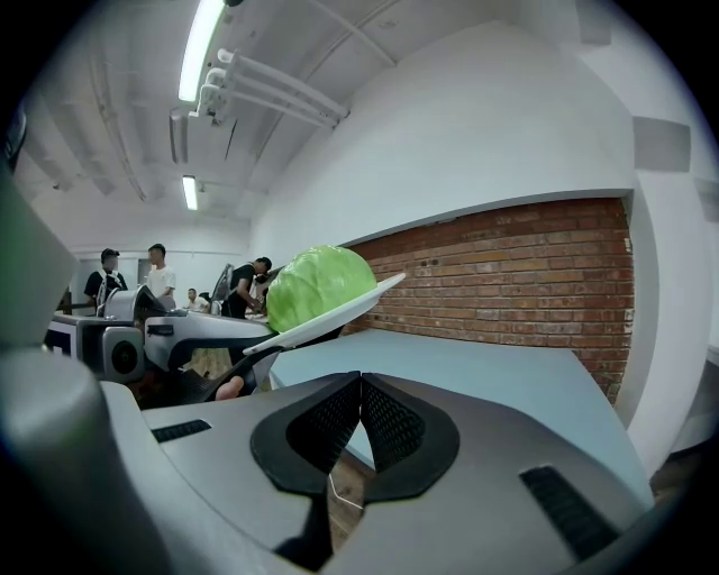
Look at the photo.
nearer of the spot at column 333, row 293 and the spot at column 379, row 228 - the spot at column 333, row 293
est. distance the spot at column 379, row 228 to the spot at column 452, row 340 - 77 centimetres
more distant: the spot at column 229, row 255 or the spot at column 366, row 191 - the spot at column 229, row 255
